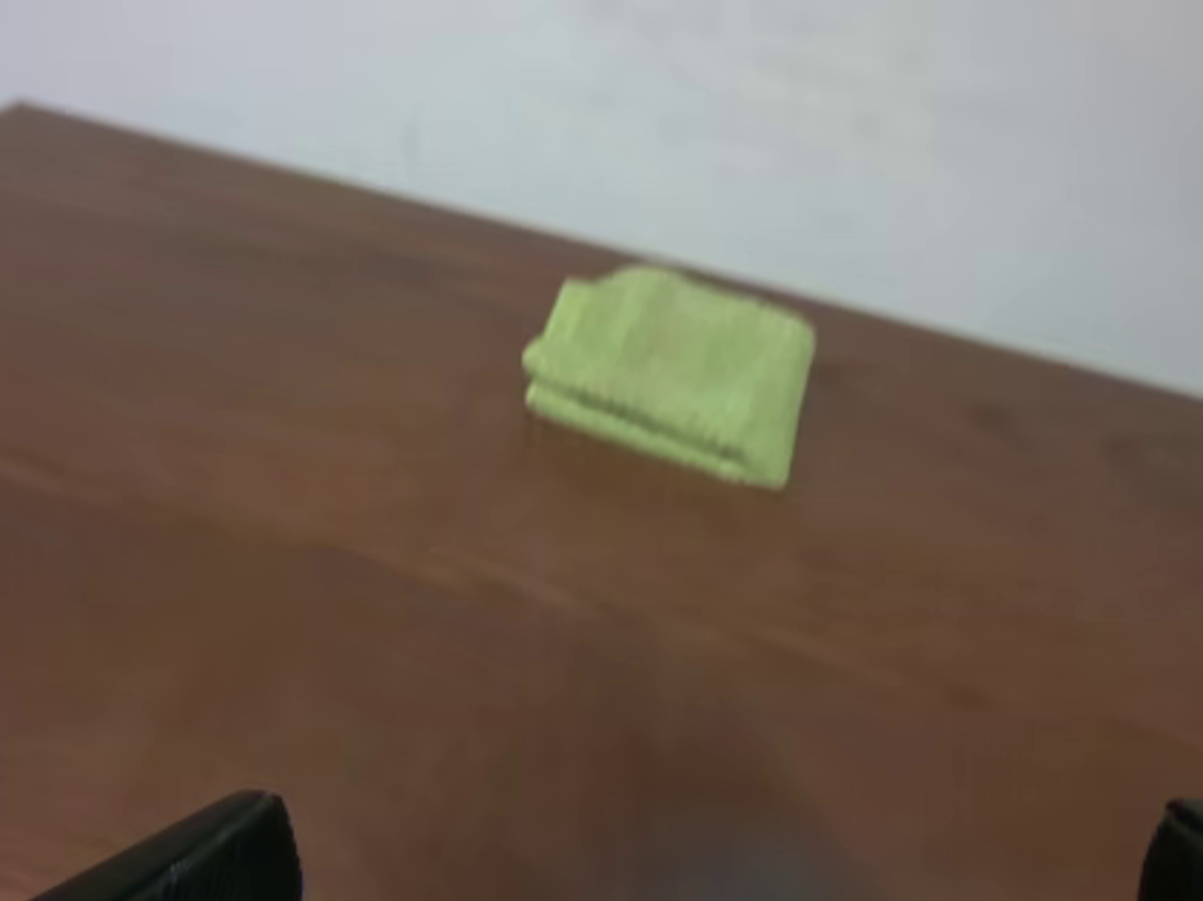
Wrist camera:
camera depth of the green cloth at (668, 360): 52.7 cm
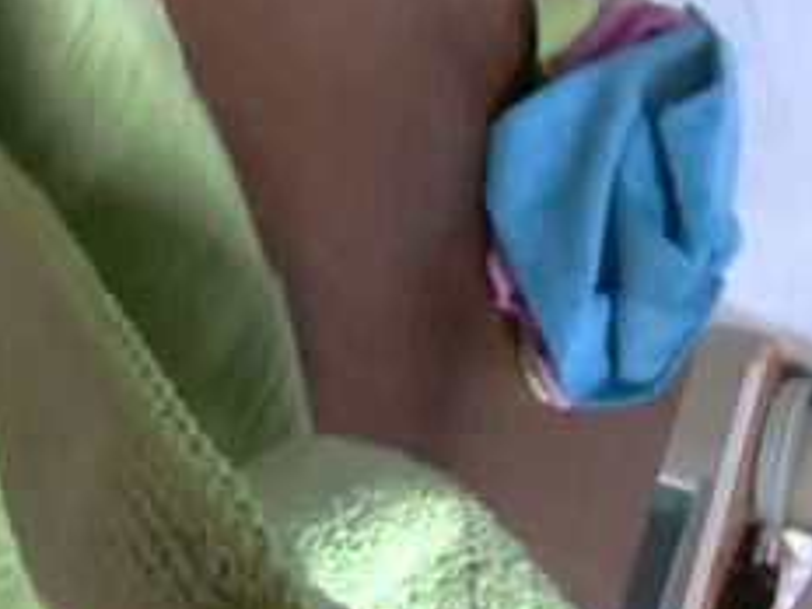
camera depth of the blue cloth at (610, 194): 52.1 cm
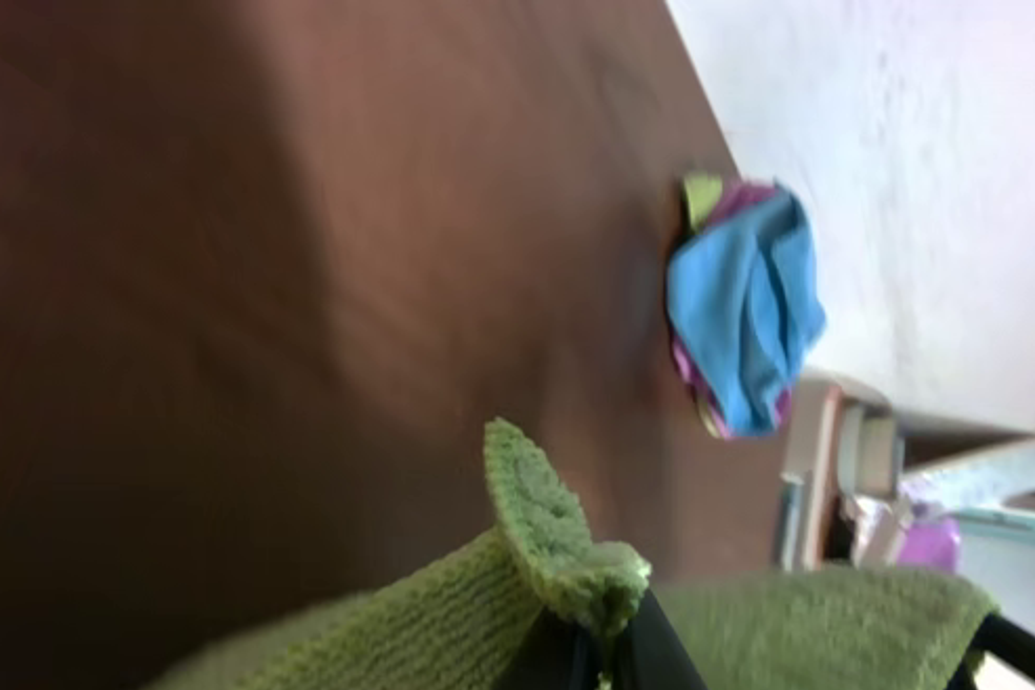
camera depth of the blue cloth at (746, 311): 50.2 cm
